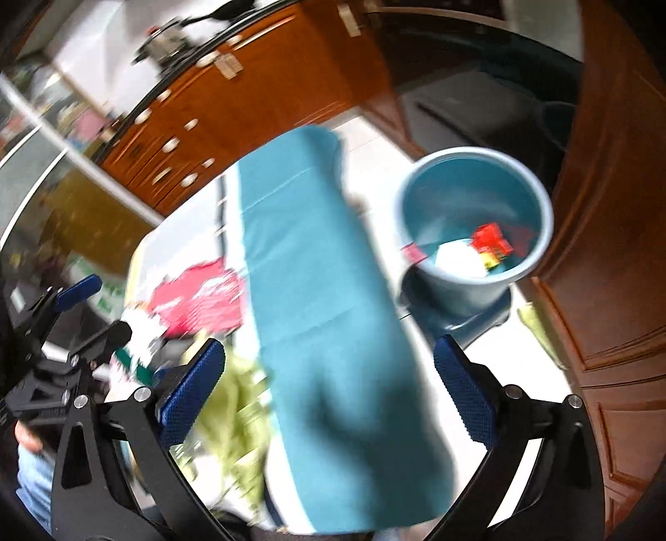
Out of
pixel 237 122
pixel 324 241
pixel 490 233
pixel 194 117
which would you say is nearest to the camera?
pixel 324 241

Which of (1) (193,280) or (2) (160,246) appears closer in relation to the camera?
(1) (193,280)

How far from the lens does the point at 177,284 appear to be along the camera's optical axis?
0.356 meters

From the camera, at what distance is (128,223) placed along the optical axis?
1.095m

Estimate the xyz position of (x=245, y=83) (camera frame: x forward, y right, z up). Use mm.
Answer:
(861, -373, 816)

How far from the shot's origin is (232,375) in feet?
0.769

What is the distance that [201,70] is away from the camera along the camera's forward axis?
732 millimetres

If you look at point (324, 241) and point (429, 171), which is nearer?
point (324, 241)

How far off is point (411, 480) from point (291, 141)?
21.26 inches

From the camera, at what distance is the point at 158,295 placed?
363 mm

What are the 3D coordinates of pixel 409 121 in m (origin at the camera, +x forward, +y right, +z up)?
(0.711, 0.260, 0.485)

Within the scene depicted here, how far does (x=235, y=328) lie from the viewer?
297 mm

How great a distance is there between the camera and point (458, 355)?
86mm

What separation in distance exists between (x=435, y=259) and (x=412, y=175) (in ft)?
0.604

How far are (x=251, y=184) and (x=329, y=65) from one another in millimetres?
925

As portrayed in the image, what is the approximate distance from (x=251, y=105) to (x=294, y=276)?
1.052 m

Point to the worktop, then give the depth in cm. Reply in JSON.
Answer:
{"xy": [183, 246], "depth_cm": 45.0}

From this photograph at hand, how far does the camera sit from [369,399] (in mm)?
211

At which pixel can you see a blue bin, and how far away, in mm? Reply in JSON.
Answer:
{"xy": [473, 233], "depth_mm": 465}
